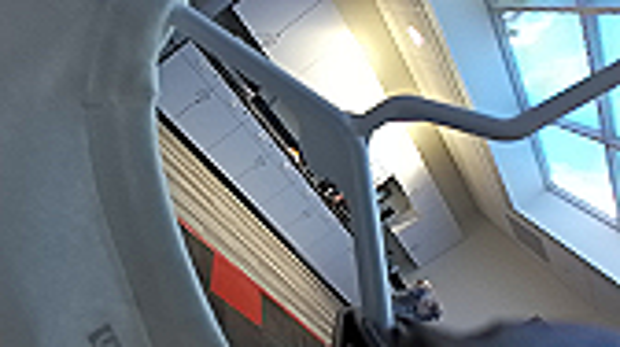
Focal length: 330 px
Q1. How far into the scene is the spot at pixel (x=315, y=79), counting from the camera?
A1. Approx. 3.68 m.

